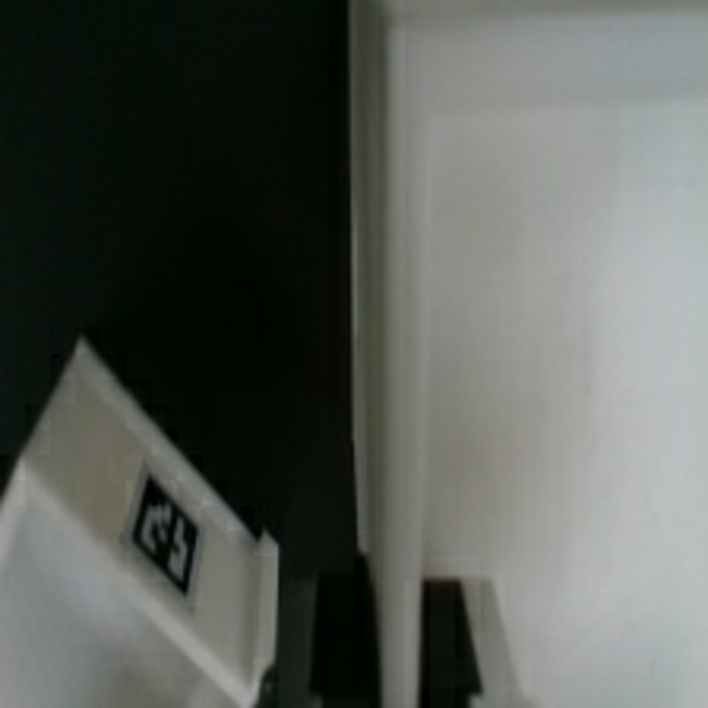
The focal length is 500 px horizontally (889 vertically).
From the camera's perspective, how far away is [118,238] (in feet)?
0.551

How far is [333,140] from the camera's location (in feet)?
0.492

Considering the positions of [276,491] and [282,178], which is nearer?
[282,178]

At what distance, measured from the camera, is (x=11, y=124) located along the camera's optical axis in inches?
6.15

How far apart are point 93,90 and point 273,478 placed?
9.7 cm

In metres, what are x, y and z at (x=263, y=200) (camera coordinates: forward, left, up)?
(0.170, 0.032, 0.028)

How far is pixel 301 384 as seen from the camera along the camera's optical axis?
0.187 m

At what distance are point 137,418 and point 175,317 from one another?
27mm

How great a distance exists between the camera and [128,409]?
0.182 m

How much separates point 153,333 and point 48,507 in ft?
0.145

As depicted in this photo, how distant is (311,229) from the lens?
174mm

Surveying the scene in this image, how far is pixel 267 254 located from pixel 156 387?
49mm

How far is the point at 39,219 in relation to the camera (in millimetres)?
164

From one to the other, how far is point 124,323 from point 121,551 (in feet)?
0.145

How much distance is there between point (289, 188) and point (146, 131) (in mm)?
46

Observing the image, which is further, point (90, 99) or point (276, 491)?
point (276, 491)

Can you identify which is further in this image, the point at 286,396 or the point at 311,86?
the point at 286,396

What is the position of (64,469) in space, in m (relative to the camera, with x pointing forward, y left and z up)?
(0.162, 0.095, -0.022)

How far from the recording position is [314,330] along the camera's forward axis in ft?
0.601

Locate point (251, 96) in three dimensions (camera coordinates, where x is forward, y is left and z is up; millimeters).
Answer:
(162, 35, 46)

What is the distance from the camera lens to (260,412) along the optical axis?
188 mm
